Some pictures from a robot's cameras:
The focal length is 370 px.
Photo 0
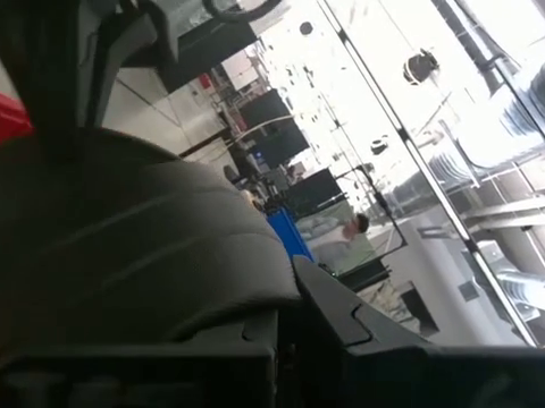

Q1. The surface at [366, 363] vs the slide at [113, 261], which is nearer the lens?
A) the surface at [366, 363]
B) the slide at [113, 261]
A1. A)

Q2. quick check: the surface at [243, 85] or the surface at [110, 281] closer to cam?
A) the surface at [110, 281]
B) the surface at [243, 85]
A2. A)

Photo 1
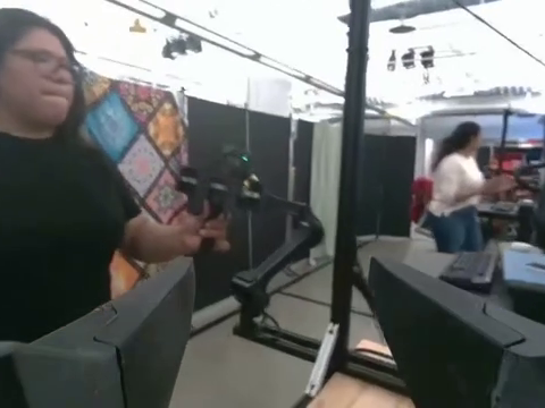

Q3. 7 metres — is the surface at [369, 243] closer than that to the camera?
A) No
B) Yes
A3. B)

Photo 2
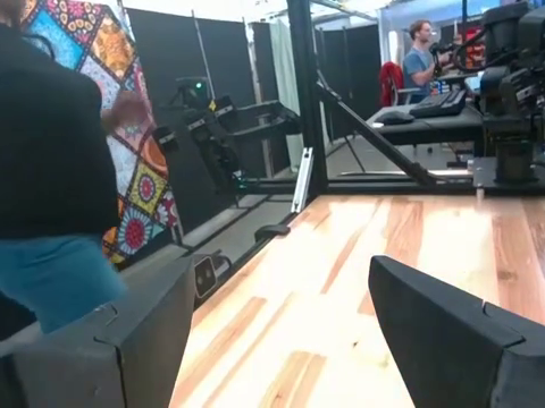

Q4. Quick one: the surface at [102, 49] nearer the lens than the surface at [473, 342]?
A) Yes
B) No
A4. B)

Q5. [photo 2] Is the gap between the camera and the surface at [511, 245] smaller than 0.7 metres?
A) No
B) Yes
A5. B)

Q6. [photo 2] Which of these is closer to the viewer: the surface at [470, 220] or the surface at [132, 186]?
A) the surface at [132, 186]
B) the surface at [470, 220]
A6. B)

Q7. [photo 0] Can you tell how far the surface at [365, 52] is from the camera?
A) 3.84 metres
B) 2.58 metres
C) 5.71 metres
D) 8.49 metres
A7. A)

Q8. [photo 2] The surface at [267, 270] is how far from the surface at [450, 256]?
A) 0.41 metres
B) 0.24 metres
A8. B)

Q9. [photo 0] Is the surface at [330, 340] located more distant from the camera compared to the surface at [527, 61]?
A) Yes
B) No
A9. B)

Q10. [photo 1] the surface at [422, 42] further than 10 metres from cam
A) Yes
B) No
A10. B)

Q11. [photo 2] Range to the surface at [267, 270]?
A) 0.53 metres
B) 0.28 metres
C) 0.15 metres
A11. A)

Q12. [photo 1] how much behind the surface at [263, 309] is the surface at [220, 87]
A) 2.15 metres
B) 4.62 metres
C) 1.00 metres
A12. A)

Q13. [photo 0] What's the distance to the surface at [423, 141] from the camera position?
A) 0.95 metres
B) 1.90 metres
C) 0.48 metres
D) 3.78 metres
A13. D)

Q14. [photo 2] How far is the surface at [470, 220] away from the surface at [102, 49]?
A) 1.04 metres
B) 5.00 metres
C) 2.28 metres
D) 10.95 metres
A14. C)

